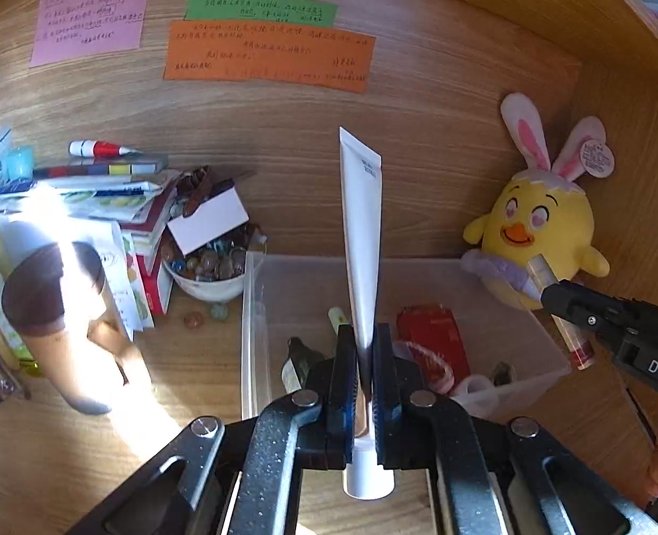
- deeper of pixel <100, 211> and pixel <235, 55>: pixel <235, 55>
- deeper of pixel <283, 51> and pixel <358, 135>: pixel <358, 135>
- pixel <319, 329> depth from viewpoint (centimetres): 32.4
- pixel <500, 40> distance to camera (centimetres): 28.1
